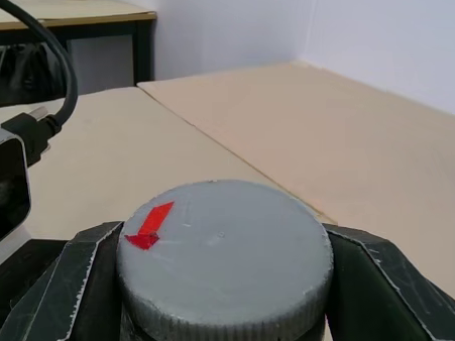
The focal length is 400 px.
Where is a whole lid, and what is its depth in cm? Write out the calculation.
Location: (224, 259)
Edges: (118, 269), (332, 269)
Span in pixels = 332 - 118 = 214 px
Real span ≈ 4.4 cm
Depth = focal length × real span / span in pixels = 400 × 4.4 / 214 = 8.2 cm
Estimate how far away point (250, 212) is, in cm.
9.4
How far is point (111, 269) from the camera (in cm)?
8.5
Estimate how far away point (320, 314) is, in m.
0.081
